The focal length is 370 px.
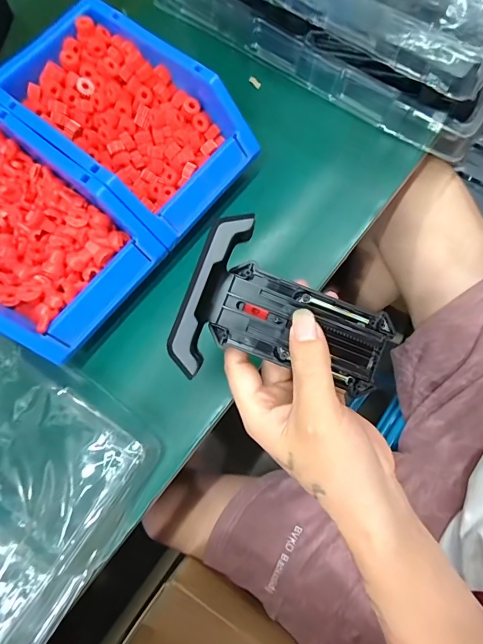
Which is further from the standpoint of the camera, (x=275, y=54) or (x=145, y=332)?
(x=275, y=54)

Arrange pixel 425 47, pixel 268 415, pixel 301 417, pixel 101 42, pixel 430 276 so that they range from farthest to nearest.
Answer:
1. pixel 430 276
2. pixel 101 42
3. pixel 425 47
4. pixel 268 415
5. pixel 301 417

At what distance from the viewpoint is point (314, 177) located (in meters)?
0.35

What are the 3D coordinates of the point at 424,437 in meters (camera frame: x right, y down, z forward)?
(0.229, 0.144, 0.447)

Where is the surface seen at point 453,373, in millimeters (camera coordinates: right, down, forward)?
(251, 60, 422)

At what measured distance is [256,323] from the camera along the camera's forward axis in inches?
8.82

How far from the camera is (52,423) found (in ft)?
0.96

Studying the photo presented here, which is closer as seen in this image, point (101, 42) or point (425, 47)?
point (425, 47)

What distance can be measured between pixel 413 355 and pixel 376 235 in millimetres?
169

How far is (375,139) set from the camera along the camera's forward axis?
354 mm

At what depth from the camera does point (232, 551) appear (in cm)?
46.2

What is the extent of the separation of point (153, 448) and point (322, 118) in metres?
0.34

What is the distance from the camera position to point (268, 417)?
0.21 m

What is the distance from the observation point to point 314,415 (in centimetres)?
19.0

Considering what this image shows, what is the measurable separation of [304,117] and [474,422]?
1.211 ft

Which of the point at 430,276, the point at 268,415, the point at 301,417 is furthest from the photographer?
the point at 430,276

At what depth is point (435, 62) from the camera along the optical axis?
279mm

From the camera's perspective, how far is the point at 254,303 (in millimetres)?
225

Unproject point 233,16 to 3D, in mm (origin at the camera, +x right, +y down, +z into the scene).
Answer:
(-6, -298, 371)

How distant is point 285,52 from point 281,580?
56.8 cm

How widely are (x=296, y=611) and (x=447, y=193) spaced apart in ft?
1.65

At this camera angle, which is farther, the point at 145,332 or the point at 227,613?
the point at 227,613

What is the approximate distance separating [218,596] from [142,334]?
336mm
